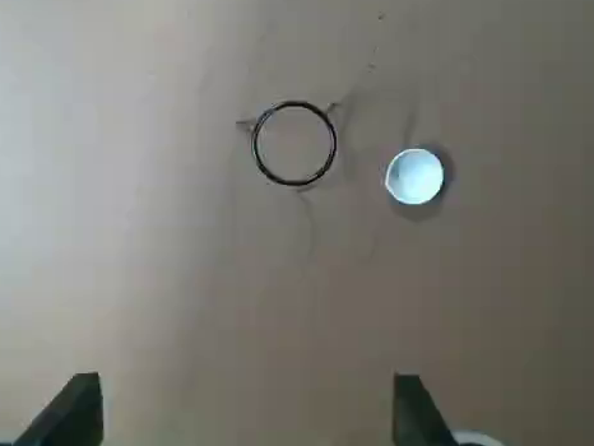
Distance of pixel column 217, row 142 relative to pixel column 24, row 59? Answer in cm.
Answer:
24.8 cm
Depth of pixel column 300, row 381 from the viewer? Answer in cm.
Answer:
66.1 cm
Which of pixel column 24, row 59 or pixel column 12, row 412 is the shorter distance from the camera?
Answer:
Pixel column 24, row 59
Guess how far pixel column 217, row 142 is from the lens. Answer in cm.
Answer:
59.3 cm
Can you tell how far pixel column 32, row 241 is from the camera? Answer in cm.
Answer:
61.1 cm
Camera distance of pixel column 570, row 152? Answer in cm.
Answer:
60.8 cm
